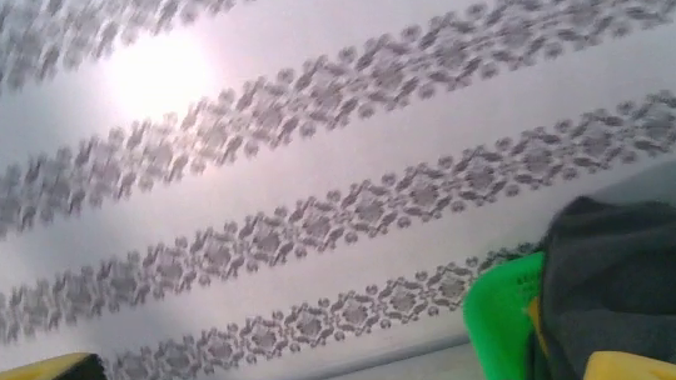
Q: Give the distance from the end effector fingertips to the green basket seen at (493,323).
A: 43.8 cm
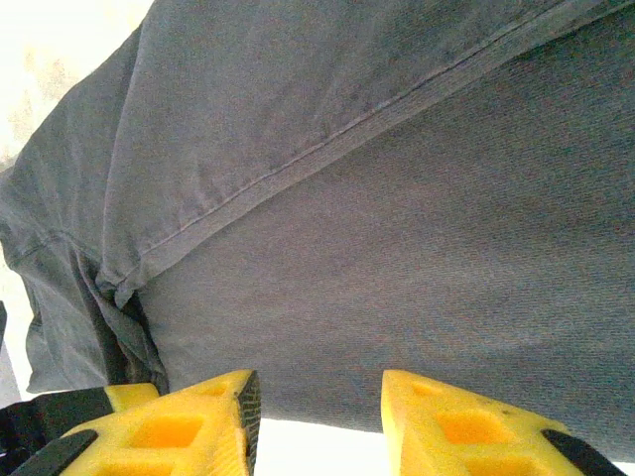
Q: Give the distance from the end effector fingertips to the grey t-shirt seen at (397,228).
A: 7.3 cm
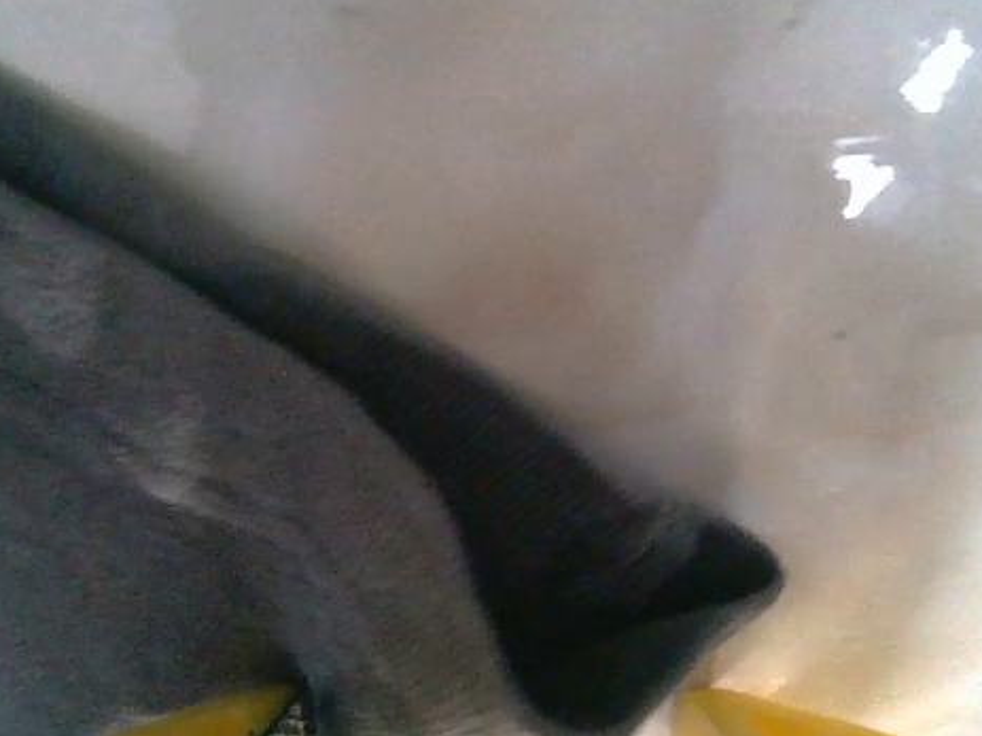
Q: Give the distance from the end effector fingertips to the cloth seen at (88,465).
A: 5.1 cm
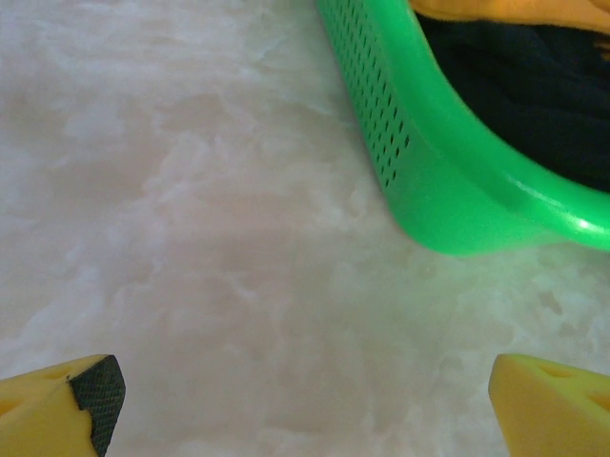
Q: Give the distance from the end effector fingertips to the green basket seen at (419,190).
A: 9.3 cm
